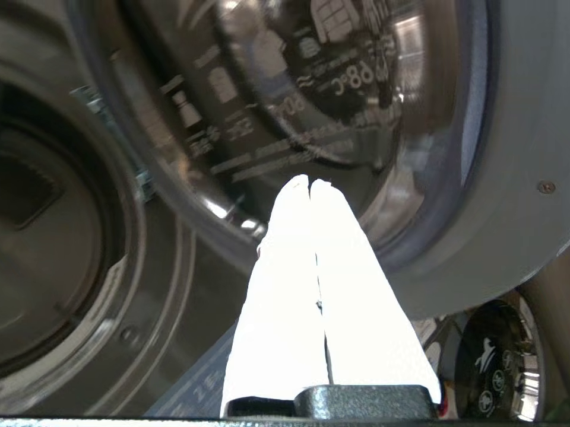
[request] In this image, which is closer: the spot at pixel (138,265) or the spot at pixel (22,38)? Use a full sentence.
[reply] Depth-wise, of the spot at pixel (138,265) and the spot at pixel (22,38), the nearer is the spot at pixel (22,38).
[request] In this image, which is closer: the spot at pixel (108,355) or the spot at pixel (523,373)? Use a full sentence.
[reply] Depth-wise, of the spot at pixel (108,355) and the spot at pixel (523,373), the nearer is the spot at pixel (108,355).
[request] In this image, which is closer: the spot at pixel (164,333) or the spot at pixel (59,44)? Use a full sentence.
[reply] Depth-wise, of the spot at pixel (164,333) and the spot at pixel (59,44), the nearer is the spot at pixel (59,44).
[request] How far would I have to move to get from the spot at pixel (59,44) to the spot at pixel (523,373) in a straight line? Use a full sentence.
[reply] As the crow flies, the spot at pixel (59,44) to the spot at pixel (523,373) is 134.1cm.
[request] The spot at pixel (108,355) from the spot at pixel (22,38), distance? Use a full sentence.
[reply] The straight-line distance between the spot at pixel (108,355) and the spot at pixel (22,38) is 40.8cm.
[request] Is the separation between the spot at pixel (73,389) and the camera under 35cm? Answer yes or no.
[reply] No.
